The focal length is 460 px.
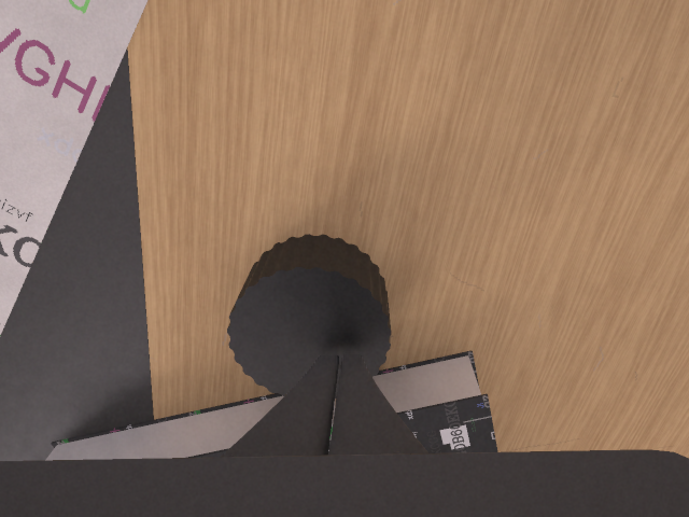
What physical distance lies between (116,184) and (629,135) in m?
0.176

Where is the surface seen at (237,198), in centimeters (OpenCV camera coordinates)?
(-3.7, -2.1, 16.6)

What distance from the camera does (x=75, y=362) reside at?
0.199m

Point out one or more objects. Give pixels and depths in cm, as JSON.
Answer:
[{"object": "cap", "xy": [309, 311], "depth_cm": 15.4}]

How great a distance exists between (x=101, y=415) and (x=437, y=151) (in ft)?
0.595

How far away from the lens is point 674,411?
0.665 ft

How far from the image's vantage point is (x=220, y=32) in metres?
0.143

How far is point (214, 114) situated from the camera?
0.504 feet

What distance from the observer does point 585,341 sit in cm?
18.7

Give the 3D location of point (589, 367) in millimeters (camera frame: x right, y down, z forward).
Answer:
(108, 48, 193)

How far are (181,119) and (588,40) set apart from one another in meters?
0.132

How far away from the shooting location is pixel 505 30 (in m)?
0.138

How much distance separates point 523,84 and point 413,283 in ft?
0.264

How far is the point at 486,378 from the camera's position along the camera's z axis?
0.197m

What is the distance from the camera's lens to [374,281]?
16.2cm
